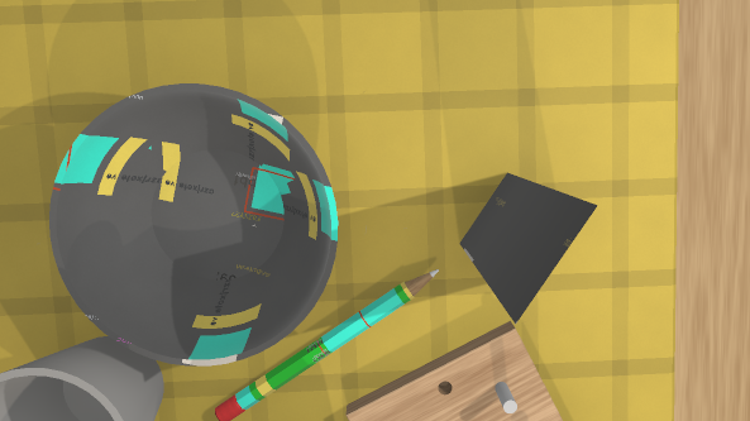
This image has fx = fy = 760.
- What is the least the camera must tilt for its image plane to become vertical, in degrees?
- ~84 deg
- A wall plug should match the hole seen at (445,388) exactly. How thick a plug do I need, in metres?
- ~0.007 m
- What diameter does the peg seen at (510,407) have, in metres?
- ~0.006 m
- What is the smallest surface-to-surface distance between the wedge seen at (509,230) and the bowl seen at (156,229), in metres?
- ~0.056 m
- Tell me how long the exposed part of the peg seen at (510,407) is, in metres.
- ~0.024 m
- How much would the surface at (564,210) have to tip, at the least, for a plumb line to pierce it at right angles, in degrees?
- ~90 deg
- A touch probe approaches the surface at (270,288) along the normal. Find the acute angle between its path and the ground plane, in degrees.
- ~37 deg
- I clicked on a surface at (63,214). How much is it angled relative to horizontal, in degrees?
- ~79 deg
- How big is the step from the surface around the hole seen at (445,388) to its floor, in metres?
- ~0.013 m
